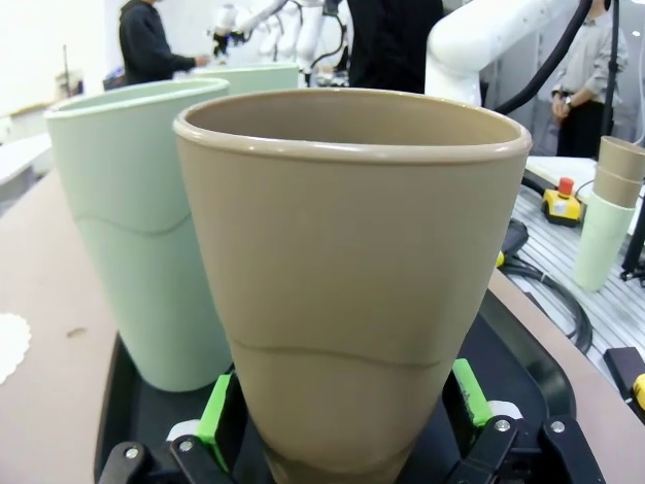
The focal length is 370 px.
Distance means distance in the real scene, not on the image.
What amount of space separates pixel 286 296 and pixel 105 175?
9.8 centimetres

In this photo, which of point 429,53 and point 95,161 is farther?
point 429,53

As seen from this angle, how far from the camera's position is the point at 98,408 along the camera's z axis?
7.05 inches

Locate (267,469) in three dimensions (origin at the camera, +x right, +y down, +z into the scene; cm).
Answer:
(-2.7, 11.0, 15.7)

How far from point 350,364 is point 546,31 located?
354.2 centimetres

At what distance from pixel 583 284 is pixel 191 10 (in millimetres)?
4998

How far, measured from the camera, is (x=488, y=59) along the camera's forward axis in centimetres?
53.1

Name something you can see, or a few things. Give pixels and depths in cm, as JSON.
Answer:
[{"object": "red stop button", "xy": [559, 204], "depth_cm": 71.9}, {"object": "slotted grey aluminium base plate", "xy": [611, 315], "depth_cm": 45.6}]

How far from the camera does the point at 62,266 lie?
0.31m

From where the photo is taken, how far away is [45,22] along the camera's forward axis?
2.78 metres

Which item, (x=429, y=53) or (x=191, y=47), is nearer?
(x=429, y=53)

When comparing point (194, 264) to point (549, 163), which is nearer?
point (194, 264)

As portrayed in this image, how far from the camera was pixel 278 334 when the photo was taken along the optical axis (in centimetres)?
7.1

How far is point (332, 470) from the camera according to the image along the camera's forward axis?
107 mm

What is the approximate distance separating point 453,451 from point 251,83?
0.27 metres

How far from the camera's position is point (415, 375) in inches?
3.09

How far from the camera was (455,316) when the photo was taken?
0.237 ft

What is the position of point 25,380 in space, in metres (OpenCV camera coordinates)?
(-0.203, 0.093, 0.185)
